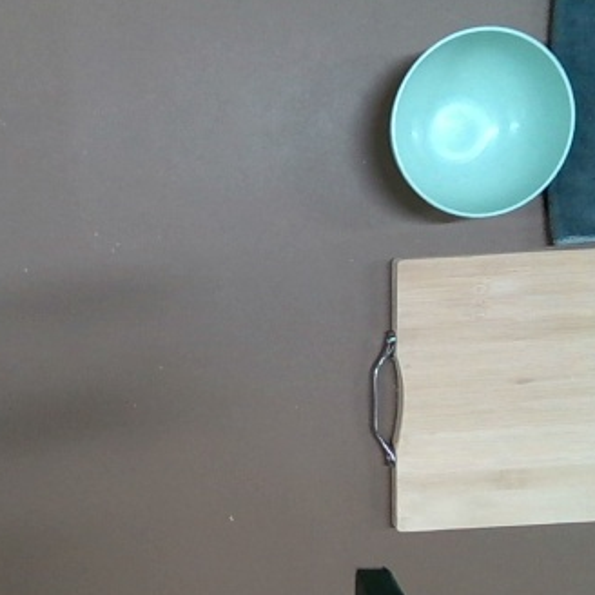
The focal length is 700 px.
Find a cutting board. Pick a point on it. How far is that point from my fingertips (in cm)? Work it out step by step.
Where the fingertips would meet: pixel (152, 581), depth ≈ 16.4 cm
Cutting board: pixel (539, 409), depth ≈ 58.1 cm
Forward = object depth − fingertip depth = 58.1 − 16.4 = 41.7 cm
Right of the fingertips ≈ 29.5 cm
Down from the fingertips ≈ 1.0 cm
Total distance = √(forward² + right² + down²) = √(41.7² + 29.5² + 1.0²) = 51.1 cm
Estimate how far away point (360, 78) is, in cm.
54.4
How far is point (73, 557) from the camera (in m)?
0.617
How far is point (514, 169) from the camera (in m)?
0.531
